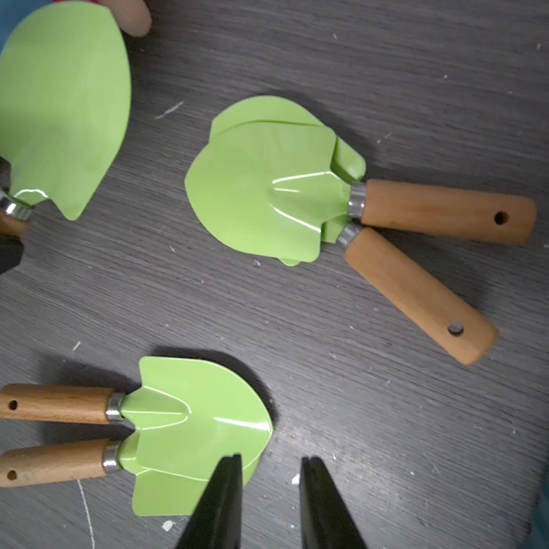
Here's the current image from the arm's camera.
Report the horizontal and vertical correction that brings the gripper in line with the wooden handle seen at [411, 287].
Answer:
right 6.4 centimeters, up 1.0 centimeters
Identify whether the shovel seen at [53, 115] is left or right of the gripper in the image.
Answer:
left
How far is the wooden handle seen at [411, 287] in front of your fingers, counting only the gripper's forward direction?
Answer:
approx. 8.5 centimeters
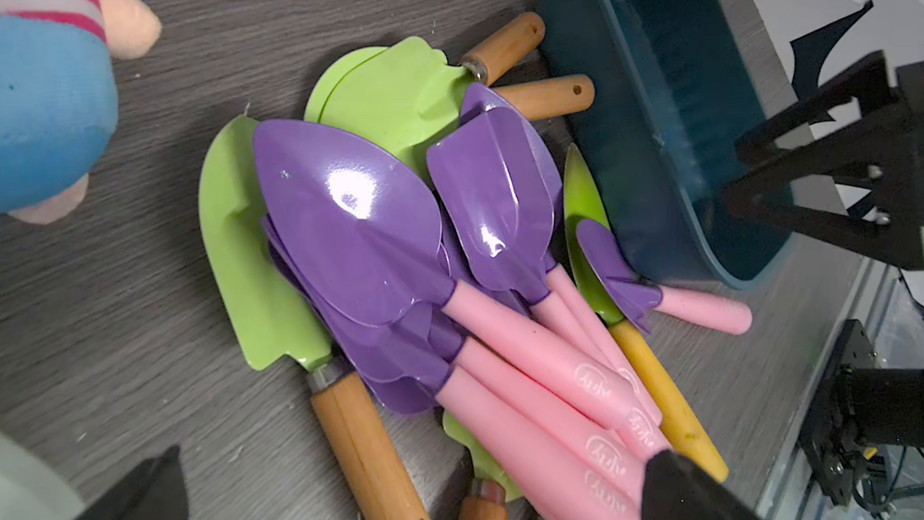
Identify whether the yellow handle seen at [683, 428] is left or right of the gripper in the image.
Answer:
right
How far is the yellow handle seen at [683, 428] in front of your fingers, counting only the gripper's forward direction?
Answer:
approx. 14.5 centimeters
